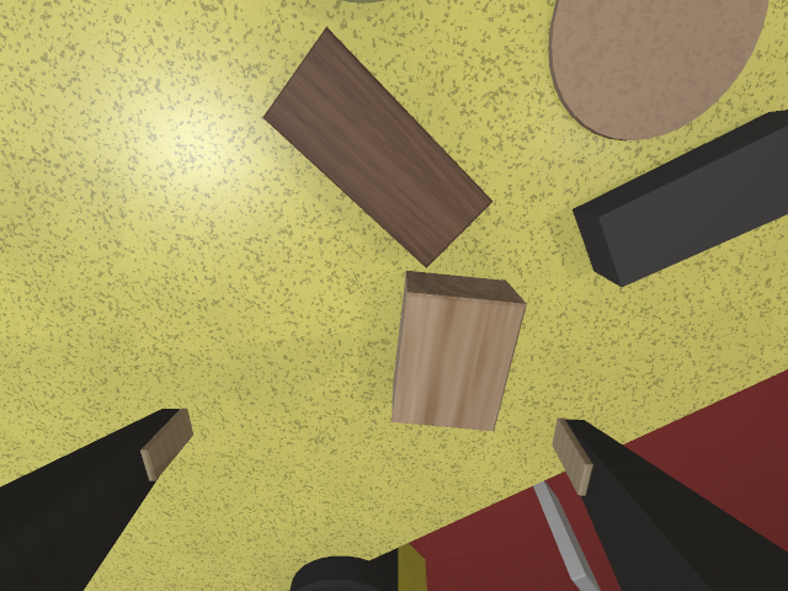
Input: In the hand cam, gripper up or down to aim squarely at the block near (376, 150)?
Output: Up
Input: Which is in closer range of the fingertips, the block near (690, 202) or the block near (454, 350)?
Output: The block near (454, 350)
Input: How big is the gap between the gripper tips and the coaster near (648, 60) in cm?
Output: ~18.9 cm
